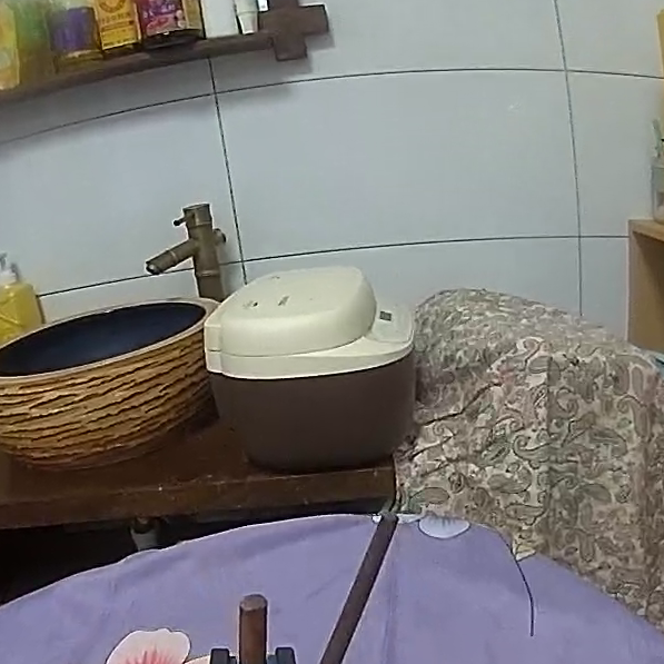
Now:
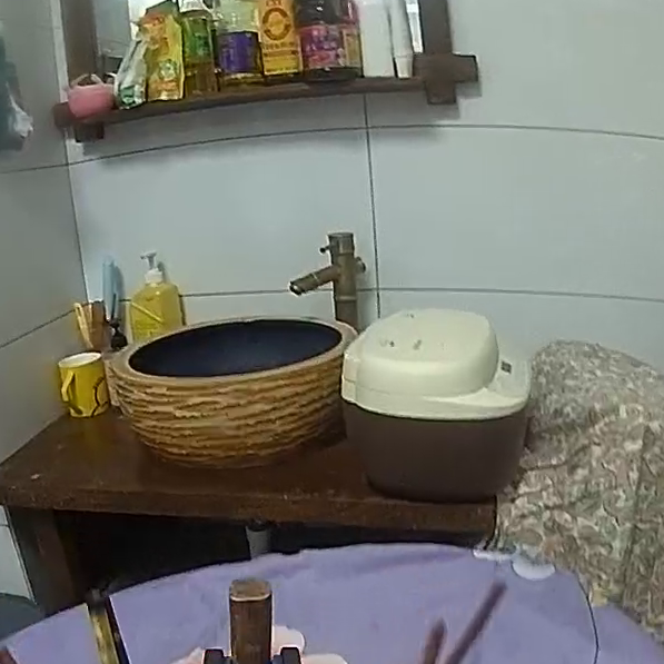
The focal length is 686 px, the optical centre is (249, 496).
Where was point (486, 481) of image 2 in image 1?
[378, 440]
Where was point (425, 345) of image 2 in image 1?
[292, 301]
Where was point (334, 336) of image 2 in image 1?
[197, 312]
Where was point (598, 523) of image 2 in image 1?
[510, 469]
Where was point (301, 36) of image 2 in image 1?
[138, 3]
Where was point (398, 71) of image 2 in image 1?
[242, 28]
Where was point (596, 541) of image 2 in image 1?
[510, 489]
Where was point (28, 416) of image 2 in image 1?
out of view
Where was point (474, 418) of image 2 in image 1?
[354, 370]
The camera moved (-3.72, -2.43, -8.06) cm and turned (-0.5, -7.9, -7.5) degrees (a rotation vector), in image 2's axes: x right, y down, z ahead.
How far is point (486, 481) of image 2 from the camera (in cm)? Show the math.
Match in image 1: (378, 440)
Lens distortion: too large to triangulate
Depth ≈ 80.1 cm
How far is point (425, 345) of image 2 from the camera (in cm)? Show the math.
Match in image 1: (292, 301)
Lens distortion: too large to triangulate
Depth ≈ 79.2 cm
